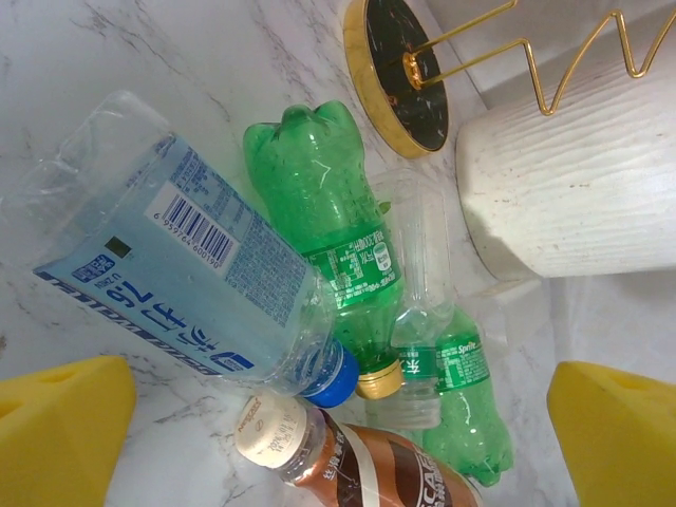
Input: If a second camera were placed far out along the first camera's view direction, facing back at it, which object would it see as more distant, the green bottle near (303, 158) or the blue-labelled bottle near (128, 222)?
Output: The blue-labelled bottle.
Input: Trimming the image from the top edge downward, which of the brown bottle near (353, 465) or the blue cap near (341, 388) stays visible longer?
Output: The brown bottle.
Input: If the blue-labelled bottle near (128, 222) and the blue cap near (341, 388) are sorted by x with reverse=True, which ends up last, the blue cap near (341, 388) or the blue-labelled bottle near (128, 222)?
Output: The blue-labelled bottle.
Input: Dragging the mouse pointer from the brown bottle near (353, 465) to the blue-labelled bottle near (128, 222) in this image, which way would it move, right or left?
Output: Left.
